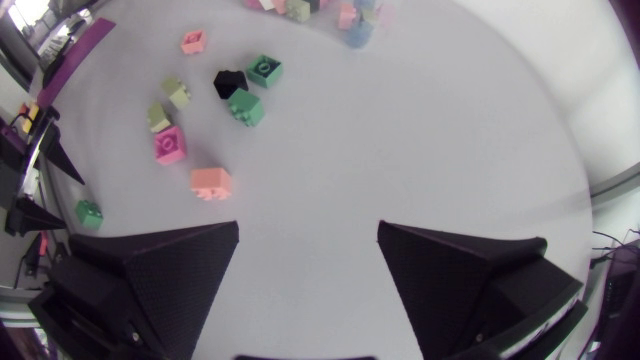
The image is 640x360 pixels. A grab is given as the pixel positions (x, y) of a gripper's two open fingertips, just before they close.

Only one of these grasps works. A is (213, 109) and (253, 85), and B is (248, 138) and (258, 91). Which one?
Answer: B

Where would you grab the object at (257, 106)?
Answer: [[225, 101], [271, 127]]

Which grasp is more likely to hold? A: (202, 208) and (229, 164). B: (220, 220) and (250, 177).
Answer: A

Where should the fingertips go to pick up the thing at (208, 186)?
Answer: [[214, 165], [215, 208]]

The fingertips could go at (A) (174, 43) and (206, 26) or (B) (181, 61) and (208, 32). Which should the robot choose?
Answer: B

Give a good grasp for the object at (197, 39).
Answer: [[180, 49], [212, 41]]

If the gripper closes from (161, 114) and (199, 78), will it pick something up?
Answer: No

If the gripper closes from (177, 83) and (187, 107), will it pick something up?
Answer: Yes

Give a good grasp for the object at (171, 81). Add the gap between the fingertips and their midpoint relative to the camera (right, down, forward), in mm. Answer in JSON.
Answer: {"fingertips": [[154, 102], [206, 89]], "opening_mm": 80, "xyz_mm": [-167, -92, 244]}

